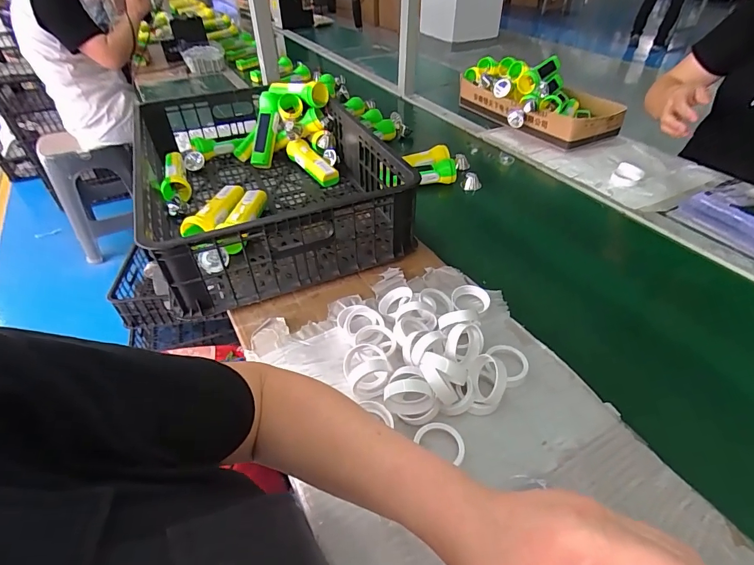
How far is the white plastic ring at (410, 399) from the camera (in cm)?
44.6
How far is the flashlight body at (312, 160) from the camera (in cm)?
83.9
